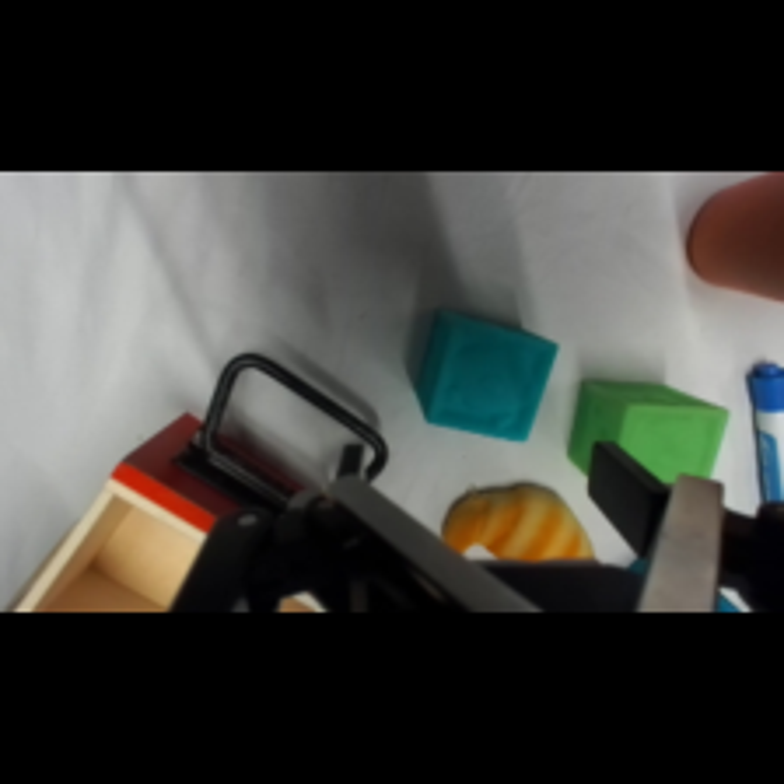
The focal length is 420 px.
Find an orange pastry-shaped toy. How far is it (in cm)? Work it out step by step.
Location: (509, 523)
Opposite edges: (442, 523), (579, 523)
Size in pixels = 579 - 442 = 137 px
Physical size ≈ 8.9 cm
Distance = focal length * physical size / size in pixels = 420 * 8.9 / 137 = 27.3 cm
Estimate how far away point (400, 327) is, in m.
0.258
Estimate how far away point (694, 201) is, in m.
0.250
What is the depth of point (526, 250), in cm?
25.1
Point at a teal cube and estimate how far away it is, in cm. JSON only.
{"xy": [484, 372], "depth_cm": 21.7}
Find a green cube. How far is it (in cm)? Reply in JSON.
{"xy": [645, 428], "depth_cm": 23.4}
